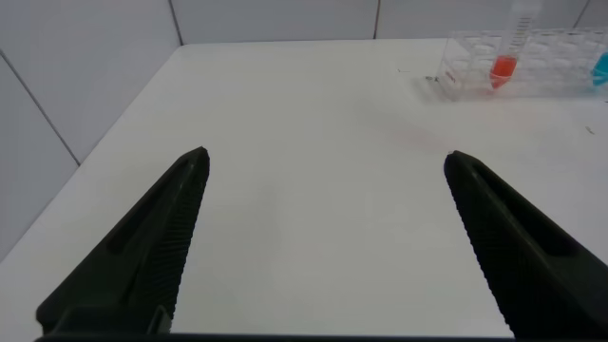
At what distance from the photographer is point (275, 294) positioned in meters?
0.236

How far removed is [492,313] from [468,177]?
18.0cm

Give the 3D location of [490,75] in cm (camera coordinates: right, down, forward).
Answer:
(26.6, -13.1, 42.1)

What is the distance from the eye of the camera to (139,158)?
357mm

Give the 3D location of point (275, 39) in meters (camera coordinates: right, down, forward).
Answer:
(-0.045, -0.256, 0.602)

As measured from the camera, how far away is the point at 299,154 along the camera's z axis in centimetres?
35.3

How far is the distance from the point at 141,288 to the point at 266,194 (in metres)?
0.243

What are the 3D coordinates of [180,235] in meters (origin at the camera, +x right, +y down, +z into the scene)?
(-0.034, 0.019, 0.090)

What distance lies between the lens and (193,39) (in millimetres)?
601

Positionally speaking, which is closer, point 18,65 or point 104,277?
point 104,277

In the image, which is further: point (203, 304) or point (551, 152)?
point (551, 152)

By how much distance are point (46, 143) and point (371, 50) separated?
49.1 cm

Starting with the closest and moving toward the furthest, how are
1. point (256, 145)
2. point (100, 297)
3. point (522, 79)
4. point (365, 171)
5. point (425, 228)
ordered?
1. point (100, 297)
2. point (425, 228)
3. point (365, 171)
4. point (256, 145)
5. point (522, 79)

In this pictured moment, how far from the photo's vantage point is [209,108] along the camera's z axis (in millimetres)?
428

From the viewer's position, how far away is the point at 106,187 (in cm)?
32.4

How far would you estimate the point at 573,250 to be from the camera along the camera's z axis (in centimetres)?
7.3

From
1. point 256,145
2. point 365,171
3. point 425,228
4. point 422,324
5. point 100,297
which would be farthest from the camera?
point 256,145

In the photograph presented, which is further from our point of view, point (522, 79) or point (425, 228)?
point (522, 79)

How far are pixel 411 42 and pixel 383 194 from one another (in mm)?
388

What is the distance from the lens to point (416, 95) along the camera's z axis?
0.432m

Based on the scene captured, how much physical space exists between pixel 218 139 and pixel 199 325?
0.219 metres

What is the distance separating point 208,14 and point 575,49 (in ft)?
2.114

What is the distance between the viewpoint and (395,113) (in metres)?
0.405
